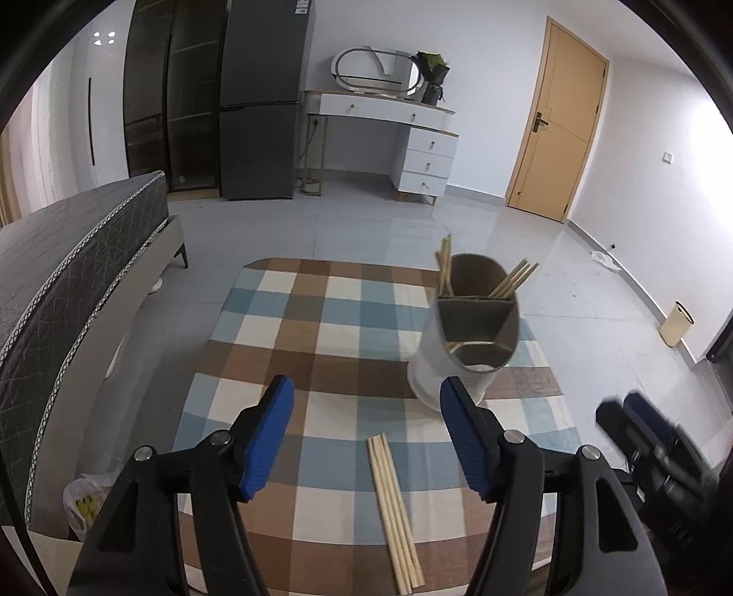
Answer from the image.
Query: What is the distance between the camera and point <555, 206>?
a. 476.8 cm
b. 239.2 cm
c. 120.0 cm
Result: b. 239.2 cm
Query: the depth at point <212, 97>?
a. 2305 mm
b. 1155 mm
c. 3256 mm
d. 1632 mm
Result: b. 1155 mm
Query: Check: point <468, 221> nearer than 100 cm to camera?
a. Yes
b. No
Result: b. No
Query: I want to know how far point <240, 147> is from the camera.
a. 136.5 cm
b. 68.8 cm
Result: a. 136.5 cm
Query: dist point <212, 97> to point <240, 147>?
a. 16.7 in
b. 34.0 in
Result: a. 16.7 in
